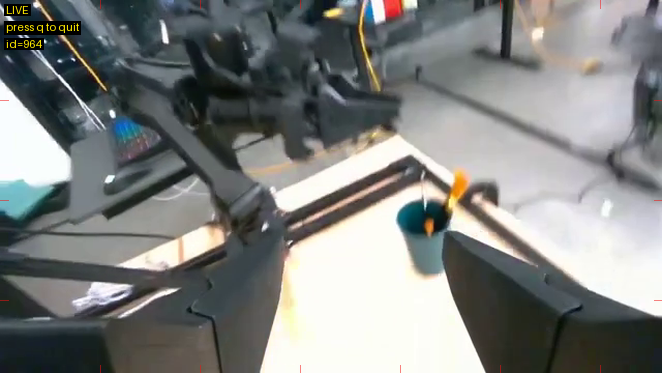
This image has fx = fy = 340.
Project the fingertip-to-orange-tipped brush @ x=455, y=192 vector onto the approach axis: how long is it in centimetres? Approximately 32.7 centimeters.
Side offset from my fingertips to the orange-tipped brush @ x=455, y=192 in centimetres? 14.9 centimeters right, approximately.
